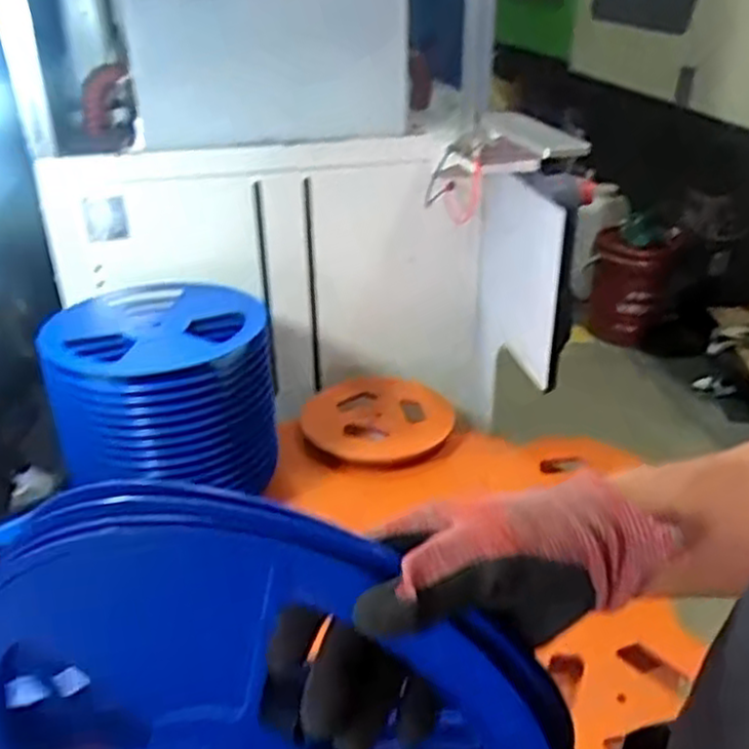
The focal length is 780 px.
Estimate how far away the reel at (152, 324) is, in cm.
115.4
